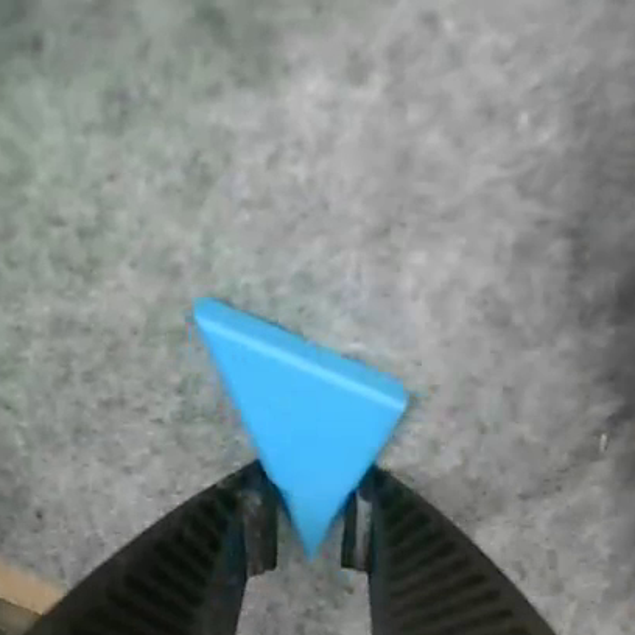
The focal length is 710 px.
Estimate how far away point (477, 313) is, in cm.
10.9
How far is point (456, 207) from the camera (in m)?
0.102
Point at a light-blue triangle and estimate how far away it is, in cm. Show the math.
Pixel: (304, 406)
Endpoints: (247, 430), (373, 367)
Span in pixels = sqrt((373 - 247)^2 + (430 - 367)^2) = 141 px
True span: about 2.3 cm
Depth = focal length * true span / span in pixels = 710 * 2.3 / 141 = 11.6 cm
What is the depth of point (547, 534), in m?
0.128
